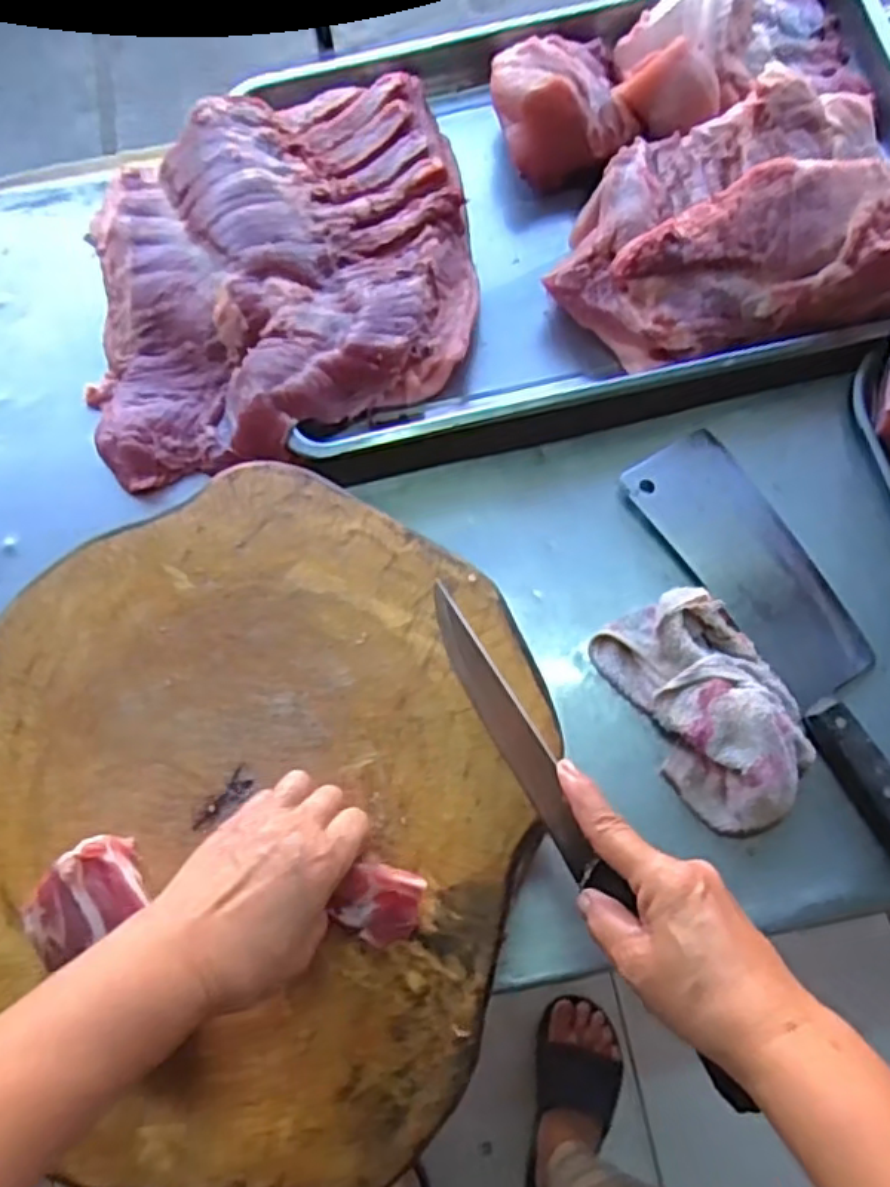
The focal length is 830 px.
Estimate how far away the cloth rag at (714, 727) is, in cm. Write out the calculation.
Edge pixels: (641, 608), (777, 824)
Physical size ≈ 17.8 cm
Apparent size = √((777 − 641)² + (824 − 608)²) = 255 px
Distance from the camera = focal length × physical size ÷ apparent size = 830 × 17.8 ÷ 255 = 57.9 cm
